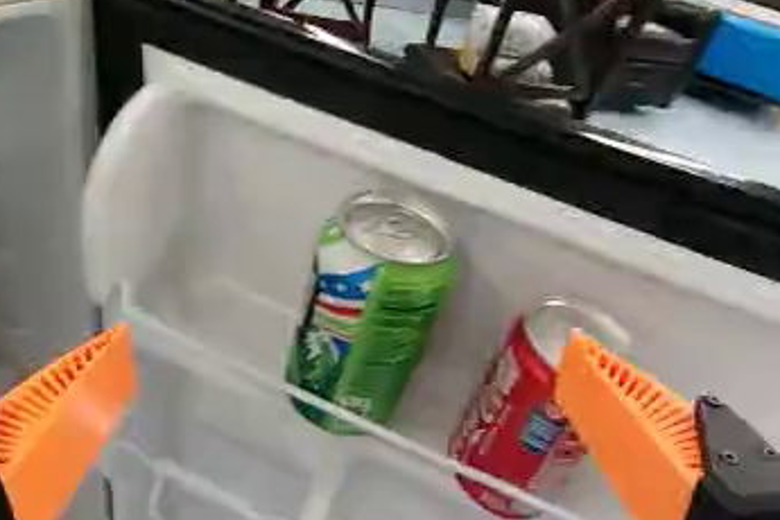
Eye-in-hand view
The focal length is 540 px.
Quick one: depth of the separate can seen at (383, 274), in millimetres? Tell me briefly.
The separate can seen at (383, 274) is at a depth of 223mm.

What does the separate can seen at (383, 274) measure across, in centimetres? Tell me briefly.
Edge to edge, the separate can seen at (383, 274) spans 5.8cm.

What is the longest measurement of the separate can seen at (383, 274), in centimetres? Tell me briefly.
Measured end to end, the separate can seen at (383, 274) is approximately 10.4cm.

